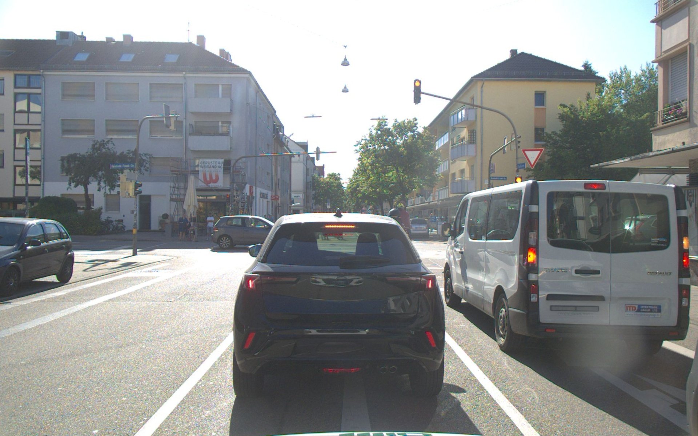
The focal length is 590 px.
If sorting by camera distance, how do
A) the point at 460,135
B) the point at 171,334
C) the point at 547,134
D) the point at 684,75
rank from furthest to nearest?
the point at 460,135, the point at 547,134, the point at 684,75, the point at 171,334

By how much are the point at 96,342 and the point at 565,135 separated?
3890 cm

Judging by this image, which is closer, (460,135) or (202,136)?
(202,136)

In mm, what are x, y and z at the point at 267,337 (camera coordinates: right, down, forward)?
(-674, 904, 4533)

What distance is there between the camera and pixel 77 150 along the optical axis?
46.5 meters

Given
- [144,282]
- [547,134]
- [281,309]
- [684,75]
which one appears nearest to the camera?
[281,309]

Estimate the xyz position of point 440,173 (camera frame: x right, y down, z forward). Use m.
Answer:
(9.68, -4.45, 66.39)

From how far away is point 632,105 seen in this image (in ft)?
140

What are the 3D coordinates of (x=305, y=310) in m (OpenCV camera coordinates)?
(-0.37, 0.69, 4.43)

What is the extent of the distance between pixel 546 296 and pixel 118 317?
20.6 ft

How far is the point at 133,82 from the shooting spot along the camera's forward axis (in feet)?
153

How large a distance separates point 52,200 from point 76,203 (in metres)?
3.36

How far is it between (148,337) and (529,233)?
4856 millimetres

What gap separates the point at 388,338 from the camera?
455 cm

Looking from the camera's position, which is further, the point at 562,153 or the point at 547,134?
the point at 547,134

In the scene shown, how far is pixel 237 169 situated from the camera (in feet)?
153

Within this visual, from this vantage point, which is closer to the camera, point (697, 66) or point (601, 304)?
point (601, 304)

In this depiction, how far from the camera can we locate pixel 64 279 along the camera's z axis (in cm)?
1374

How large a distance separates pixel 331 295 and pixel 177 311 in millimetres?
5631

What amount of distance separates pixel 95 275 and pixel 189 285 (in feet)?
13.1

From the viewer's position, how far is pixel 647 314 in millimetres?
6248

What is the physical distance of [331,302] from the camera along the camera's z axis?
14.8ft

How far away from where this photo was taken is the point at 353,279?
4.50 metres
